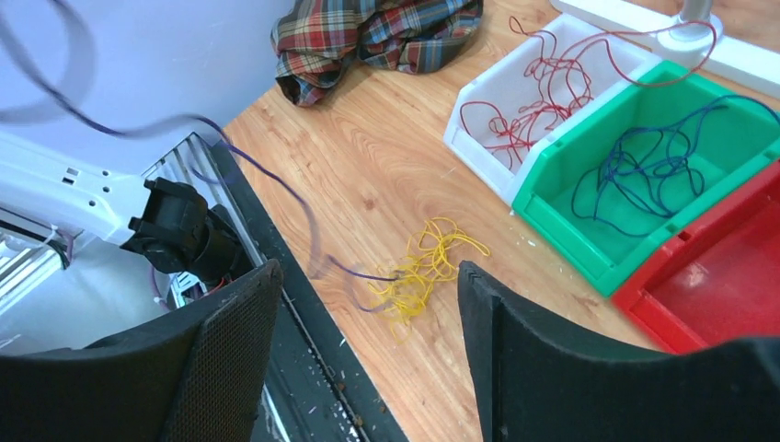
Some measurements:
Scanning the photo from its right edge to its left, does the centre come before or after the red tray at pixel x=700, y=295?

After.

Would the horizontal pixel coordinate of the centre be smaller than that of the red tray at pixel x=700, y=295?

Yes.

